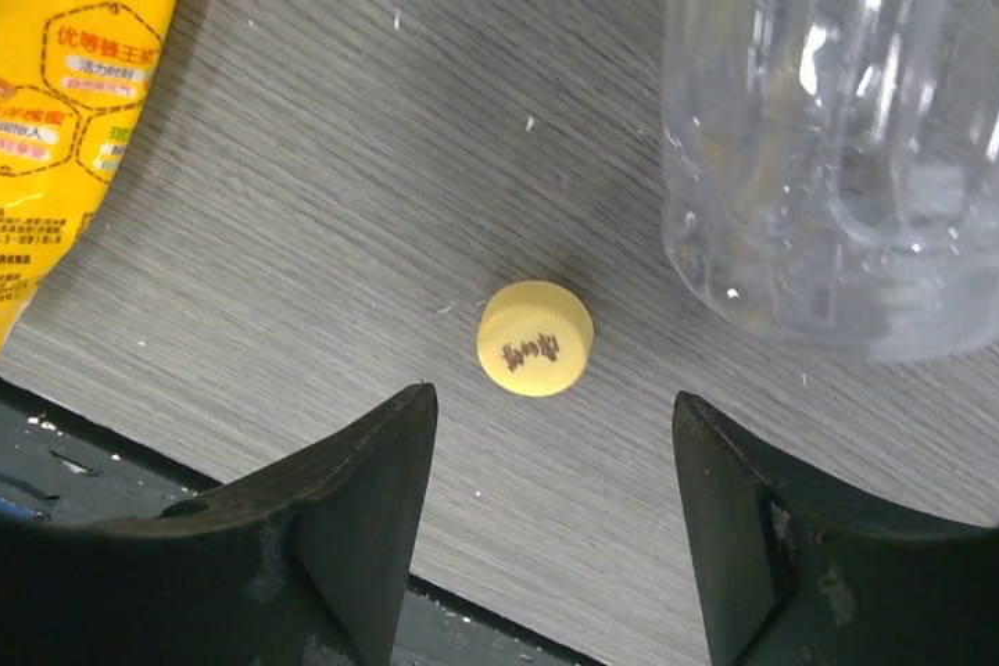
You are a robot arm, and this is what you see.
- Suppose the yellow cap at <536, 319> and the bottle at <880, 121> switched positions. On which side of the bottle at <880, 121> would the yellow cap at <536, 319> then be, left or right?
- right
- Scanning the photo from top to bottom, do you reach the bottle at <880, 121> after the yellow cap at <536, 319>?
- no
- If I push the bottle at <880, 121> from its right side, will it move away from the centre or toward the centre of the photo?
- toward the centre
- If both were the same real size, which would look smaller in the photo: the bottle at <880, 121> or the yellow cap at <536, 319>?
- the yellow cap
